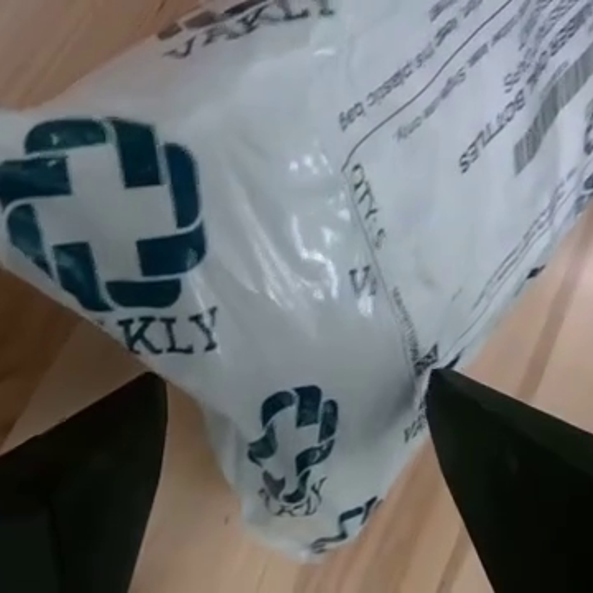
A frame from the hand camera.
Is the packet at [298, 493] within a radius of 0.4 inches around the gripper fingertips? no
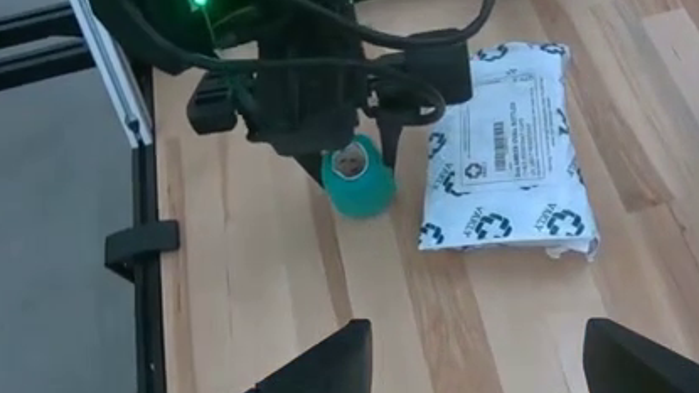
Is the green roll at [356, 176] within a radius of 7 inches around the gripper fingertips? no
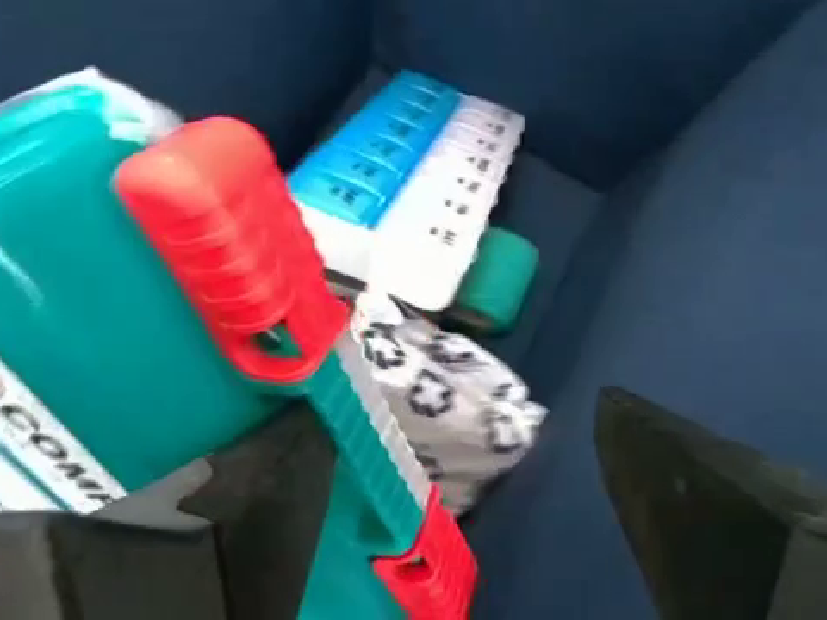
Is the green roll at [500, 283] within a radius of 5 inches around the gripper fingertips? no
